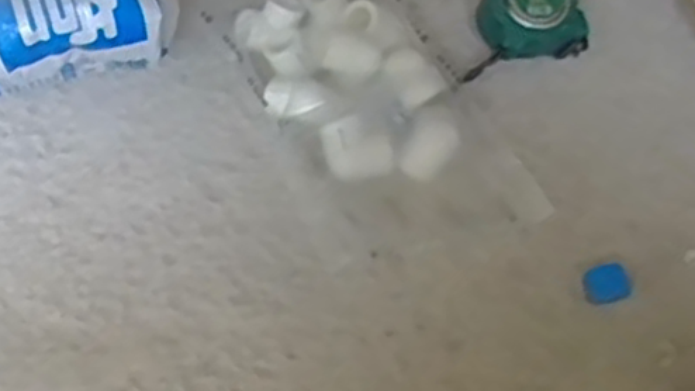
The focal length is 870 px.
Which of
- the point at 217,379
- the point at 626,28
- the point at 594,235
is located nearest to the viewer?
the point at 217,379

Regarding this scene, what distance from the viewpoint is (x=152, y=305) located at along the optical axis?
0.571 meters

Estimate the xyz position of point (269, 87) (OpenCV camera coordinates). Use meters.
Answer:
(-0.056, -0.075, 0.616)

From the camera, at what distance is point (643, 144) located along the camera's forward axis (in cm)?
67.4

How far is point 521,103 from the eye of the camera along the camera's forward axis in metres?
0.655

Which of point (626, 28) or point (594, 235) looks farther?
point (626, 28)

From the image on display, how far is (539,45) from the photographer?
651mm

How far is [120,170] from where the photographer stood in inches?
24.07

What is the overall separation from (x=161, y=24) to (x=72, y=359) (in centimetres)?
22.5

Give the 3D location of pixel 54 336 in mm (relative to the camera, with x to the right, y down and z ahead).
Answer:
(-195, 94, 555)

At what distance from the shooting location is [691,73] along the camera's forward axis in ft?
2.281

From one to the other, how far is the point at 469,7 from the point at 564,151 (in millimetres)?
130

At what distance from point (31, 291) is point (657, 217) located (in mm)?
429

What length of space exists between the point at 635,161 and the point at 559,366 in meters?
0.162

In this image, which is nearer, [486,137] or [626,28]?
[486,137]

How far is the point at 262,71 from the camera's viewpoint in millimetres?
636

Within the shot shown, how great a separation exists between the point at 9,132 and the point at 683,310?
1.563 feet

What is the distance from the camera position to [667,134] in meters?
0.679

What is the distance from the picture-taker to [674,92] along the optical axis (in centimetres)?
69.0

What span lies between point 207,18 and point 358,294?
0.234m

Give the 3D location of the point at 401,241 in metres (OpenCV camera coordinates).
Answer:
(0.034, 0.031, 0.609)

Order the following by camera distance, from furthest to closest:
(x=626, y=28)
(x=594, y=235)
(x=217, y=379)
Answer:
(x=626, y=28) > (x=594, y=235) > (x=217, y=379)

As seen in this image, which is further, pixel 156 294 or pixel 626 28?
pixel 626 28
